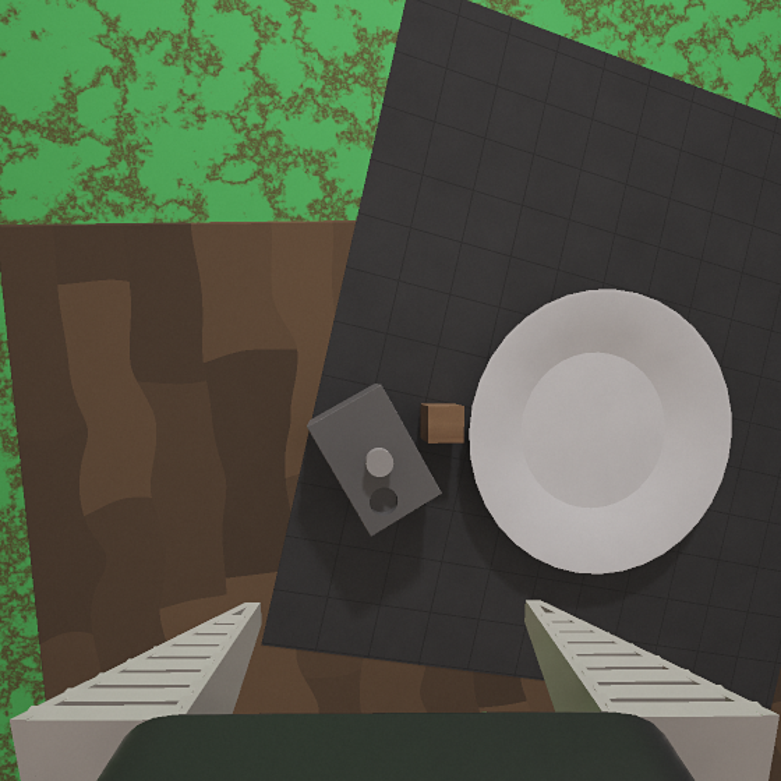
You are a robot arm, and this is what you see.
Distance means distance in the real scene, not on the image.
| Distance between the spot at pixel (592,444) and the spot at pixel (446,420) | 12.5 centimetres |
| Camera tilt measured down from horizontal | 82 degrees |
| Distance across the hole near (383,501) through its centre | 1.8 centimetres |
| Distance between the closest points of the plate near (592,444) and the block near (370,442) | 2.9 centimetres |
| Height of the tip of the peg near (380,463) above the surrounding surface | 0.8 centimetres |
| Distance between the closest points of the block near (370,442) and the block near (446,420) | 0.9 centimetres |
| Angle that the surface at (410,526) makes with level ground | 0 degrees |
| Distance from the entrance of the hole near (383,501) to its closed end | 0.7 centimetres |
